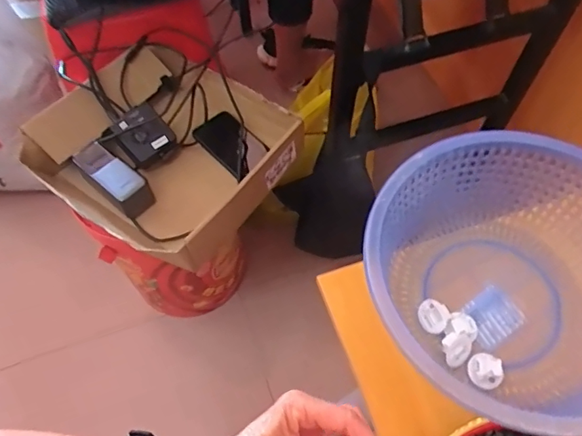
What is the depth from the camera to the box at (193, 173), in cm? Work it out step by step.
Edges: (35, 115), (236, 235)
Actual size across the line of sight ≈ 37.5 cm
Size in the image = sqrt((236 - 35)^2 + (235 - 115)^2) = 234 px
Focal length ≈ 490 px
Distance = focal length * actual size / size in the image = 490 * 37.5 / 234 = 78.5 cm
